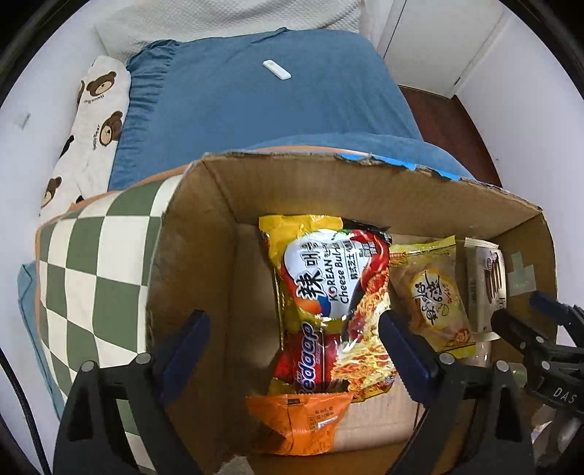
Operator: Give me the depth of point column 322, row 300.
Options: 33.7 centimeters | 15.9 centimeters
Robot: 15.9 centimeters
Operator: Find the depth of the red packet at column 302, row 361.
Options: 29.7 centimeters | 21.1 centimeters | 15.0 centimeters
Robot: 15.0 centimeters
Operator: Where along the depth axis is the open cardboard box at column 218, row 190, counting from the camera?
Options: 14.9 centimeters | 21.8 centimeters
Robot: 14.9 centimeters
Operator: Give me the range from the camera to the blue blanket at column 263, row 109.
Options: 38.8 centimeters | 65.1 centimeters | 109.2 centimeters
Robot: 65.1 centimeters
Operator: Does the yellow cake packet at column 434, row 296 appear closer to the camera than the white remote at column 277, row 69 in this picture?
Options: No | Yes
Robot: Yes
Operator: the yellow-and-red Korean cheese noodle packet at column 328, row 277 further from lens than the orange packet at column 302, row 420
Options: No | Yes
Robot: Yes
